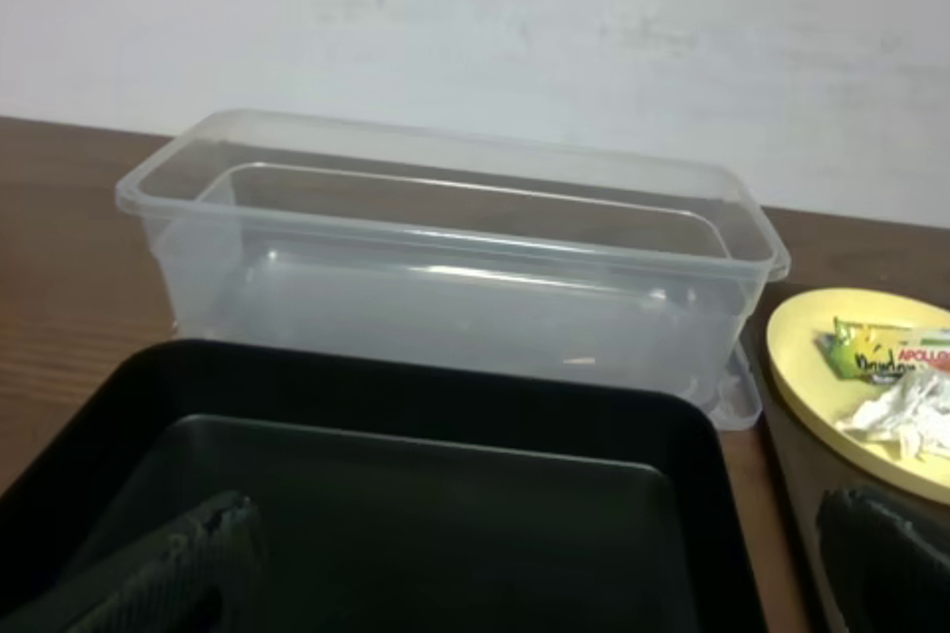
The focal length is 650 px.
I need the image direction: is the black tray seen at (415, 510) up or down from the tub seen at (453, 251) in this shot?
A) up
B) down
B
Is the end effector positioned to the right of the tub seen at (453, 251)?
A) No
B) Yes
B
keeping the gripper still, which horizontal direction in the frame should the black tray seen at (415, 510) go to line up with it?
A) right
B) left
A
